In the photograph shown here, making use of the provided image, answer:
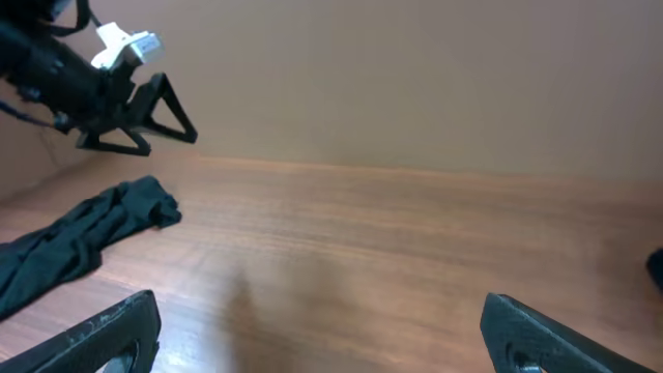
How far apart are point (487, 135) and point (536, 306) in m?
0.296

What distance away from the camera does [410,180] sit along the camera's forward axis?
0.594 metres

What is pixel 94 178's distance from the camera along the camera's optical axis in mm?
812

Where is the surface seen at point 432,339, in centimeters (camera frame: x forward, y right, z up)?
(33.2, 10.3, -15.3)

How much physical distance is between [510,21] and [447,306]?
388 millimetres

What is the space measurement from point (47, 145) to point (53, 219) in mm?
315

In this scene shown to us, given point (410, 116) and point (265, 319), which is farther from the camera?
point (410, 116)

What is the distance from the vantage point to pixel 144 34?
36.8 cm

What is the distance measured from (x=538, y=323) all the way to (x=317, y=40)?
57.4 cm

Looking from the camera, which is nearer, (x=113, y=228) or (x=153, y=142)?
(x=113, y=228)

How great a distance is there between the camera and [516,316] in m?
0.080

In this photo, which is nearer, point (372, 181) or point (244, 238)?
point (244, 238)

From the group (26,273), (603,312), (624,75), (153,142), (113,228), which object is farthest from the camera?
(153,142)

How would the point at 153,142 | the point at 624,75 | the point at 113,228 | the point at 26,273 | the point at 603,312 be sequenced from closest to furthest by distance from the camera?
the point at 603,312 → the point at 624,75 → the point at 26,273 → the point at 113,228 → the point at 153,142

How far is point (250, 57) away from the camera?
0.637m

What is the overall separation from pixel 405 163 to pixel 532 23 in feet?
0.944

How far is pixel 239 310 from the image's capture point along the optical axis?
0.397 meters

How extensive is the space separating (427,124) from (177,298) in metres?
0.466

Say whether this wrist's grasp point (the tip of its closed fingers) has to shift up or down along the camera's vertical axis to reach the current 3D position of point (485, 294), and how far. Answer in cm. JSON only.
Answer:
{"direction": "down", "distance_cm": 8.6}

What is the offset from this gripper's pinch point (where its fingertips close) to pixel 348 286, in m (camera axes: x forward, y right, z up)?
(0.311, 0.025, -0.087)

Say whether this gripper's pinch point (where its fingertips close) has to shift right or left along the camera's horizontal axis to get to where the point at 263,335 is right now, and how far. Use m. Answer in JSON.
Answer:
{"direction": "left", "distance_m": 0.070}

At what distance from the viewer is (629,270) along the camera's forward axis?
369 millimetres

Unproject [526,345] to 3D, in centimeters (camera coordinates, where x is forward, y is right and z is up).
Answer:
(7.6, 4.5, -3.7)

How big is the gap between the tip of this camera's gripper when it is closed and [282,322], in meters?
0.308

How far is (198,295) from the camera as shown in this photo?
42.7 cm

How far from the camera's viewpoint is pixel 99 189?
0.752 m

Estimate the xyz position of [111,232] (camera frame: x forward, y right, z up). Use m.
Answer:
(0.561, -0.365, -0.080)
